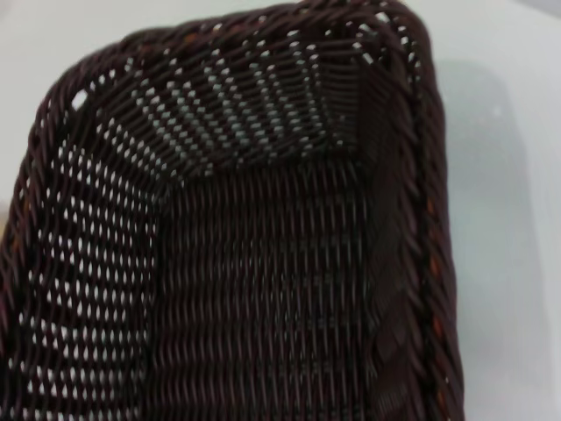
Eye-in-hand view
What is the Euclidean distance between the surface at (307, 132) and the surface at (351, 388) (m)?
About 0.157 metres, straight-line.
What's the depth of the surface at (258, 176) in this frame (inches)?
The camera is 14.4 inches from the surface at (258, 176).
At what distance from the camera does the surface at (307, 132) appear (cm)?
Estimated at 33.8 centimetres.
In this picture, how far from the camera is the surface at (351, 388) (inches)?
Around 11.8 inches.
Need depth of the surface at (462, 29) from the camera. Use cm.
Around 36.9 centimetres.
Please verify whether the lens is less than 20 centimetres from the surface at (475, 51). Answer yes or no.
no
